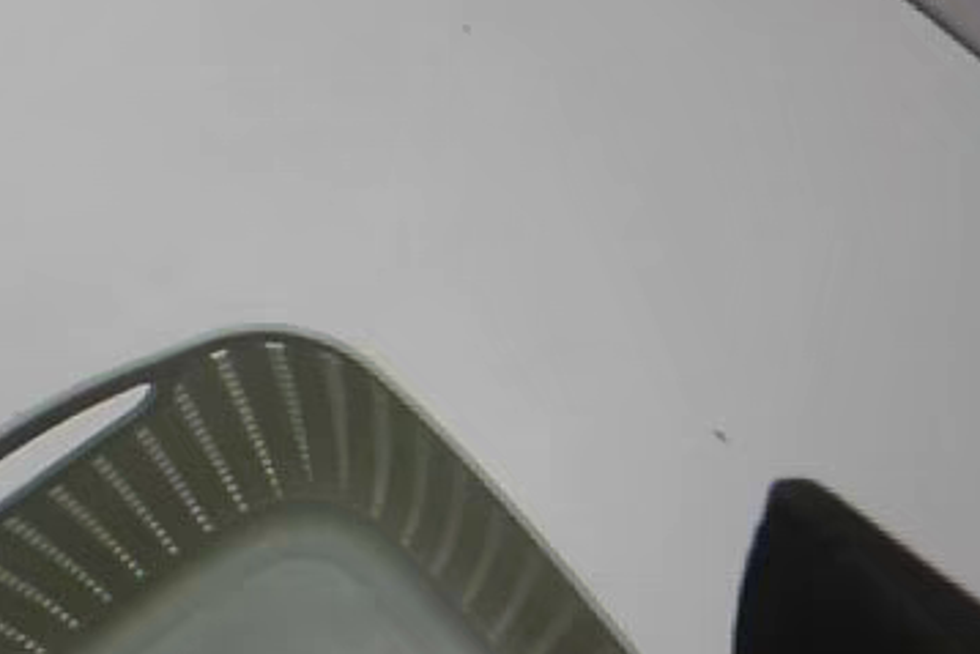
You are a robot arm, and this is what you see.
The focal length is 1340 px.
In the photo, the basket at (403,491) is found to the right of the gripper.
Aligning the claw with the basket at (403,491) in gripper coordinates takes 12 mm right and 98 mm down.
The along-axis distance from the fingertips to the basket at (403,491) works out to 178 mm.
